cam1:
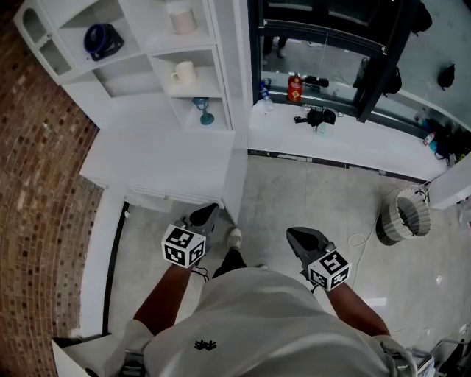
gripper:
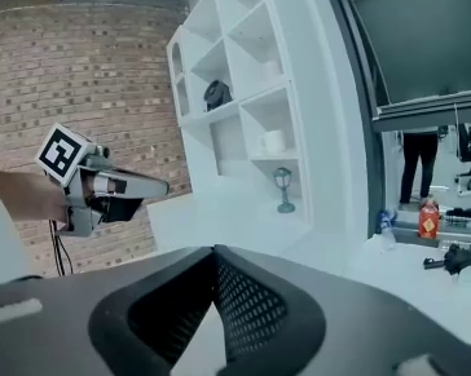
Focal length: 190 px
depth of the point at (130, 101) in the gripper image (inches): 47.9
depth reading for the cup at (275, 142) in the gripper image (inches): 32.2
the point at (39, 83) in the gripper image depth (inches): 31.8
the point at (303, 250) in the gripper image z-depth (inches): 25.6
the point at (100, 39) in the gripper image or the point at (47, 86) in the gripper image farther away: point at (100, 39) in the gripper image
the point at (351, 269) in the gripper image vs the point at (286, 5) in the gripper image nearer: point at (286, 5) in the gripper image
